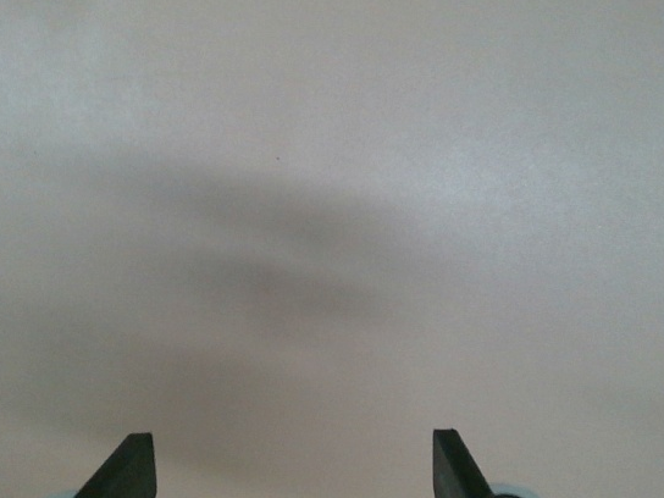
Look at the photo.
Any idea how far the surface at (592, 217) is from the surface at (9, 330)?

Around 60.3 cm

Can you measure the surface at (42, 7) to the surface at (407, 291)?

Around 45.2 cm

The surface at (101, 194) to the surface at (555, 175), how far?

Around 43.4 cm

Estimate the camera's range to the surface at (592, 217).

Around 41.5 cm

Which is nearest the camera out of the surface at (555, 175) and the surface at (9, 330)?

The surface at (555, 175)

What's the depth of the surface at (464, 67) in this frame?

Around 41.8 cm

